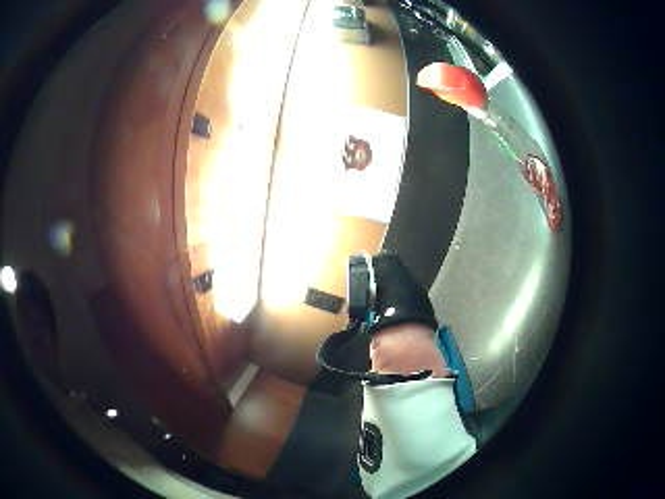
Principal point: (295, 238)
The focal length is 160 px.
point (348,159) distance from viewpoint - 38.1 cm.
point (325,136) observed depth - 39.2 cm.
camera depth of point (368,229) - 40.4 cm.
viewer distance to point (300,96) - 38.7 cm.
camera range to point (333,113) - 36.8 cm.
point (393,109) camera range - 30.5 cm.
